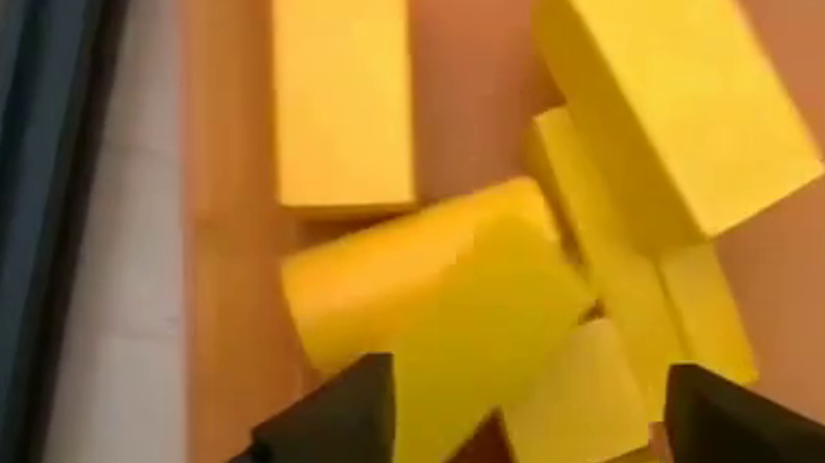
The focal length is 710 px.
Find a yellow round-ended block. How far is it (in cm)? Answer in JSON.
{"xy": [365, 276], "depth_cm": 15.1}
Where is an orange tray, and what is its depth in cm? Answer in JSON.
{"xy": [815, 258], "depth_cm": 19.4}
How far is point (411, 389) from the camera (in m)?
0.14
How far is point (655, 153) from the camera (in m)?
0.13
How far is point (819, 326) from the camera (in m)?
0.19
